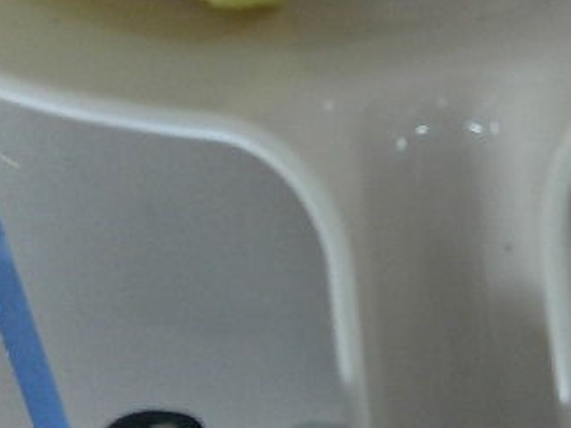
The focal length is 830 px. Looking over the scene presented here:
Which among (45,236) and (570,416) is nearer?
(570,416)

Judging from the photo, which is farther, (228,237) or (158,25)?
(228,237)

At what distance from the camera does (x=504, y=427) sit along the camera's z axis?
0.12 metres

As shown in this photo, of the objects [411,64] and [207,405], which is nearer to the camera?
[411,64]

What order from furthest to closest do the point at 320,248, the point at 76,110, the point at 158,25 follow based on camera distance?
the point at 320,248 > the point at 158,25 > the point at 76,110

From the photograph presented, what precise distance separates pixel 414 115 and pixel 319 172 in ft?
0.06

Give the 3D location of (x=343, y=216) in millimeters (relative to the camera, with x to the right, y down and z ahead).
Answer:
(9, 0, 125)

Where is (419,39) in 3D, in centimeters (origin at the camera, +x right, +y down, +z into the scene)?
(2.4, -3.1, 14.6)

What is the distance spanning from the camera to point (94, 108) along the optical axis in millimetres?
132

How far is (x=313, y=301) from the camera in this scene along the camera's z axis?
0.19 m

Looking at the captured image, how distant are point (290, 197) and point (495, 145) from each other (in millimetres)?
63

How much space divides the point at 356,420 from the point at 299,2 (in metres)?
0.09

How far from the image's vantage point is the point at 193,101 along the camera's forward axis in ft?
0.44

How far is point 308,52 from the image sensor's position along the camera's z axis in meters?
0.15

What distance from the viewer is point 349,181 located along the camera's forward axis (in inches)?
5.03

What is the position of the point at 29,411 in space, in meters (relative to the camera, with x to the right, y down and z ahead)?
(-0.062, 0.049, 0.214)

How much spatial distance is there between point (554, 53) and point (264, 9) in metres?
0.06

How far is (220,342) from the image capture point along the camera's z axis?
0.20 m

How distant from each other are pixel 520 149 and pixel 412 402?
0.04 m

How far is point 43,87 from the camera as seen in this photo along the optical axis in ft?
0.44

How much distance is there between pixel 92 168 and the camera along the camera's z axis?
0.624 feet

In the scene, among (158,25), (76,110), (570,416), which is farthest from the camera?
(158,25)
